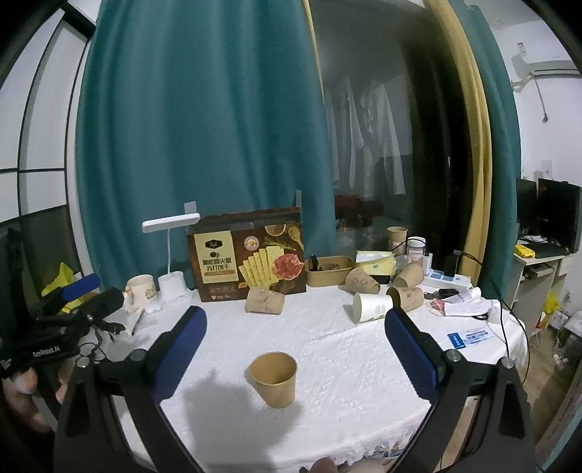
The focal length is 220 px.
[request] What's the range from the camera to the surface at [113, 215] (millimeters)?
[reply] about 611 mm
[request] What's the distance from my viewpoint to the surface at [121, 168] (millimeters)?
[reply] about 565 mm
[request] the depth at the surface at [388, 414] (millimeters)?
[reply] about 248 mm
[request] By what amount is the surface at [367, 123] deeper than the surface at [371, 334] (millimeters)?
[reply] about 827 mm
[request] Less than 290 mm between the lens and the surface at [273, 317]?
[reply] no
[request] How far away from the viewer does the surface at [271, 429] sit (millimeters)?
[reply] about 250 mm
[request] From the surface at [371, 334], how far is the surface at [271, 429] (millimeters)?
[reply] about 298 mm
